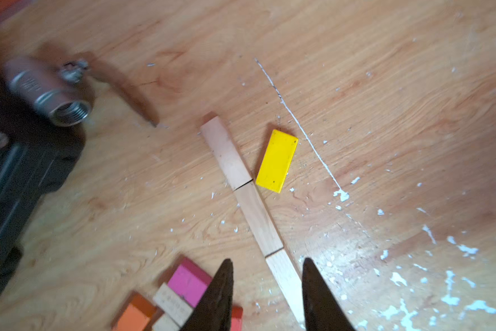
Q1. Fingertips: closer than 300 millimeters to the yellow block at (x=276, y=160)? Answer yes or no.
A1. Yes

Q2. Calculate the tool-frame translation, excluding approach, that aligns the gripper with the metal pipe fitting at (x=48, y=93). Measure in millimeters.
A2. Shift 215 millimeters to the left and 59 millimeters up.

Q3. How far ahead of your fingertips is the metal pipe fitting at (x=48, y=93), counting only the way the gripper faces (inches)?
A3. Looks like 5.2 inches.

